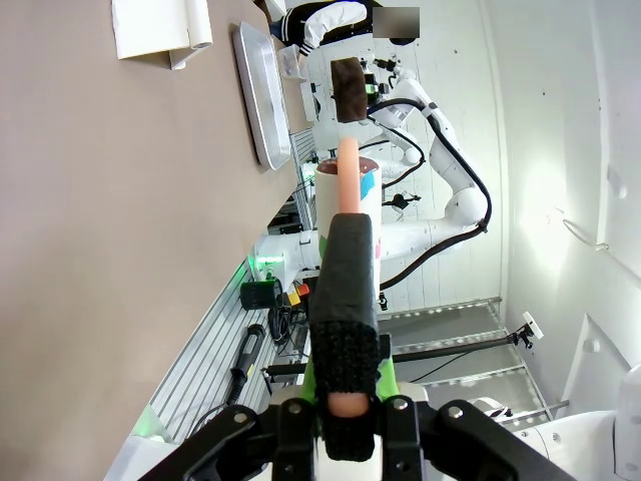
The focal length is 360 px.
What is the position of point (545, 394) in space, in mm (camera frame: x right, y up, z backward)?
(2163, -1427, -2827)

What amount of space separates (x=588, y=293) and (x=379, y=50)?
9.694 ft

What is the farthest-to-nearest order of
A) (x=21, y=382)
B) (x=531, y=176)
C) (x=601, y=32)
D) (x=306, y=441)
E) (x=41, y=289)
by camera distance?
(x=531, y=176)
(x=601, y=32)
(x=41, y=289)
(x=21, y=382)
(x=306, y=441)

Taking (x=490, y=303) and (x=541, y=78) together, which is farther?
(x=490, y=303)

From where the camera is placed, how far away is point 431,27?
3135 mm

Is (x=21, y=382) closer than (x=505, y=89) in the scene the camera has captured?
Yes

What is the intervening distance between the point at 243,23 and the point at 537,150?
2.894 m

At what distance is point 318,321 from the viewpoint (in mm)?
97

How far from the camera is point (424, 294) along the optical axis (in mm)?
4247

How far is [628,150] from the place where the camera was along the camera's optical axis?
150.0 centimetres

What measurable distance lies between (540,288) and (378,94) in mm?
2906

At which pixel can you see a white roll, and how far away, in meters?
[159, 27], 0.327 meters

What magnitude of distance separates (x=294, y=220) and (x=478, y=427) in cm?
223.8

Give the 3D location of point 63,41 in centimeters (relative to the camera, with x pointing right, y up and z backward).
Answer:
(-22.9, 18.2, -22.8)

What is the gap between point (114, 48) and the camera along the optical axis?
305 mm

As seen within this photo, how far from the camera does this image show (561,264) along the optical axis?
8.325ft

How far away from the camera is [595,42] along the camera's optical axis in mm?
1494

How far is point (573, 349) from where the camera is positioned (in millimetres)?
2356
